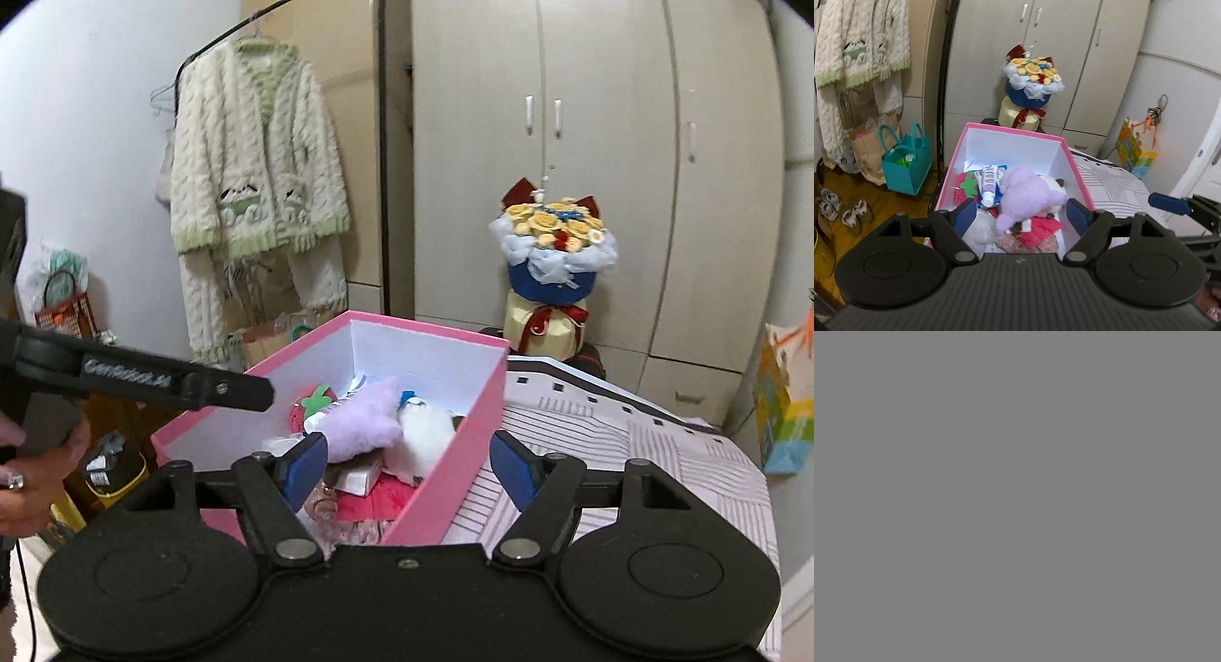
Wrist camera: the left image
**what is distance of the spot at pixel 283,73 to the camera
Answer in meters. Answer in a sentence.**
The depth of the spot at pixel 283,73 is 0.834 meters.

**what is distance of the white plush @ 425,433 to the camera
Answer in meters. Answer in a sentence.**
The depth of the white plush @ 425,433 is 0.303 meters.

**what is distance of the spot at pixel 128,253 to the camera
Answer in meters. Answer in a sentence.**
The depth of the spot at pixel 128,253 is 1.124 meters.

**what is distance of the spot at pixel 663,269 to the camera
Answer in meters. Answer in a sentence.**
The depth of the spot at pixel 663,269 is 0.791 meters.

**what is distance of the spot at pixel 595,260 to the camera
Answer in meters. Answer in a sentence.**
The depth of the spot at pixel 595,260 is 0.647 meters.

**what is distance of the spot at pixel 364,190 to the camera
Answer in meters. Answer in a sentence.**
The depth of the spot at pixel 364,190 is 1.147 meters.

